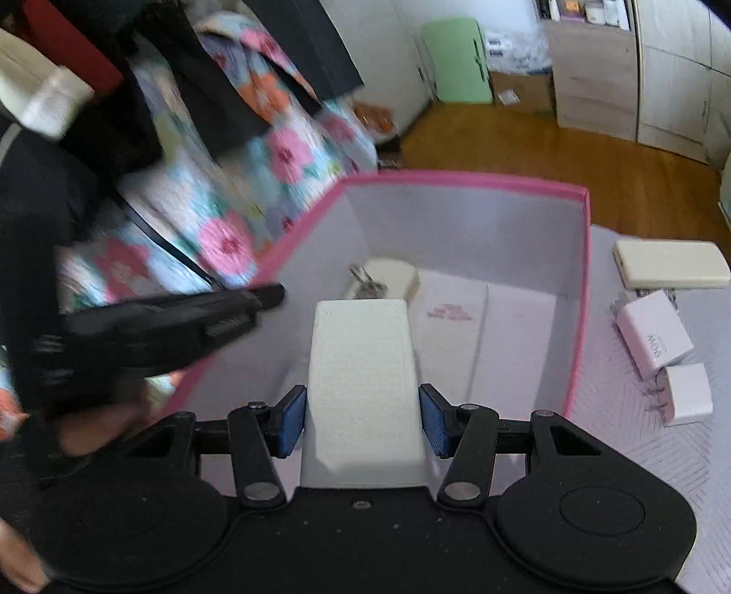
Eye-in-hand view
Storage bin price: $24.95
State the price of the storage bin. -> $24.95
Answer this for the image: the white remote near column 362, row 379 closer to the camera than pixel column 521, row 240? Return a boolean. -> true
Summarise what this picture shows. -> A black gripper holds a white rectangular object over a pink-edged bin, with white plug adapters and another pale block on the surface beside it.
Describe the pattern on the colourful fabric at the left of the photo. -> The fabric has a floral pattern with pink and orange flowers.
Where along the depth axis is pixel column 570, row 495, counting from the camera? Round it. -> approximately 2 inches
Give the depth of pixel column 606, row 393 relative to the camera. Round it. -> approximately 8 inches
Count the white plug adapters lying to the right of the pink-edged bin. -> There are two white plug adapters to the right of the bin.
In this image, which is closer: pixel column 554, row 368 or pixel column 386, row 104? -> pixel column 554, row 368
